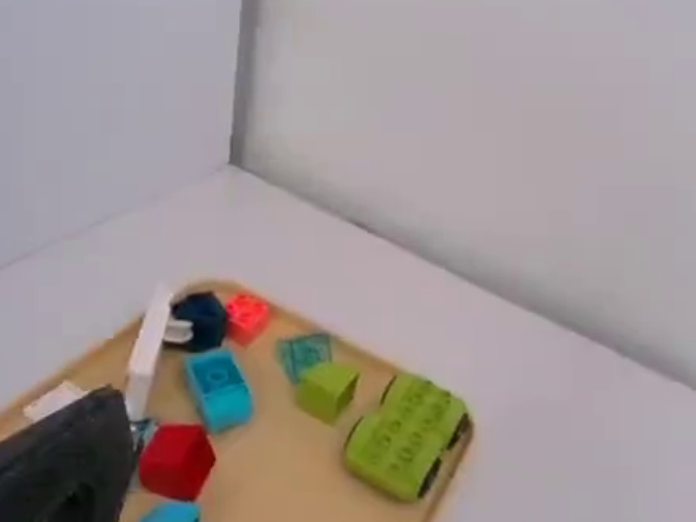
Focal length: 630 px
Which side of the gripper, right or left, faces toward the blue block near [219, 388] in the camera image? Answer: left
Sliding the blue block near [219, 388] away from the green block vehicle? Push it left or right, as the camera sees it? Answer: left
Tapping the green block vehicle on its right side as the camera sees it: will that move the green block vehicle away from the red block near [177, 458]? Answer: no
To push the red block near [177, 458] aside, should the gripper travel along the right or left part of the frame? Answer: left
